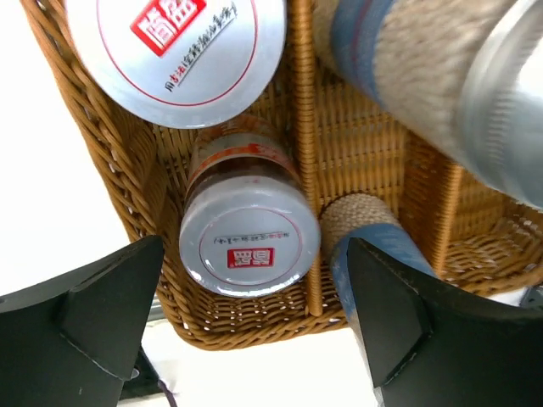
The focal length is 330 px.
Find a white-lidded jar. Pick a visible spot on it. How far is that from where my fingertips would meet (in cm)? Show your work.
Where the fingertips would meet: at (253, 244), depth ~ 14.9 cm
White-lidded jar: at (185, 64), depth ~ 10.0 cm
Forward = object depth - fingertip depth = 10.0 - 14.9 = -4.9 cm
Right of the fingertips ~ -1.9 cm
Down from the fingertips ~ -6.0 cm
Straight-line distance = sqrt(forward**2 + right**2 + down**2) = sqrt((-4.9)**2 + (-1.9)**2 + (-6.0)**2) = 8.0 cm
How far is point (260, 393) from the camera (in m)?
0.412
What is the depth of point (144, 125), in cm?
19.6
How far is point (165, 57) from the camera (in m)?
0.098
